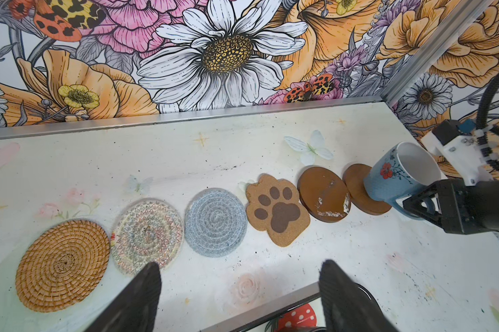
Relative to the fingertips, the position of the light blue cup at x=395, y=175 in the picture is higher.
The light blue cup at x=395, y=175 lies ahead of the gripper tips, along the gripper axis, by 257 millimetres.
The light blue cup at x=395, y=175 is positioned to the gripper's right.
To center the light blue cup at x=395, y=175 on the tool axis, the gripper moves 264 millimetres right and 125 millimetres down.
